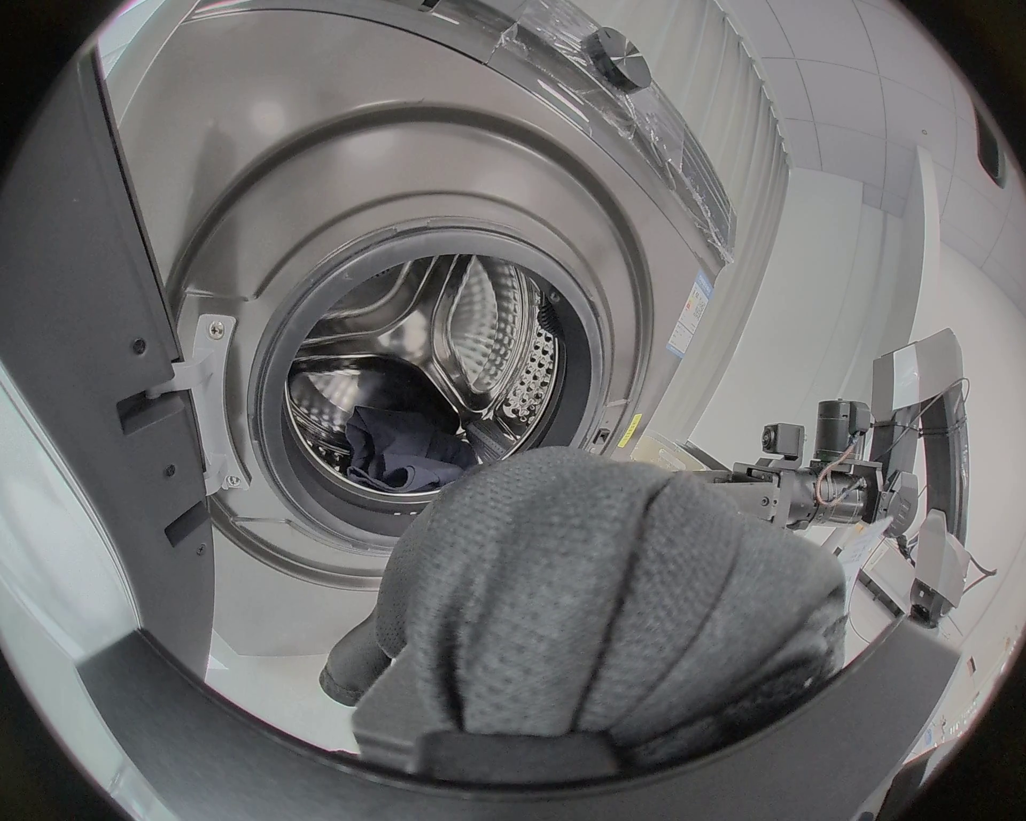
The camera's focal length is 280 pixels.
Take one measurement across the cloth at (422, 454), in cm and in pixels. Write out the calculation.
Physical span ≈ 21.8 cm
Opposite edges: (350, 446), (476, 460)
Span in pixels = sqrt((476 - 350)^2 + (460 - 446)^2) = 127 px
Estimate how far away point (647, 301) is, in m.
0.262
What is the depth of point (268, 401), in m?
0.141
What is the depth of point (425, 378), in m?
0.496
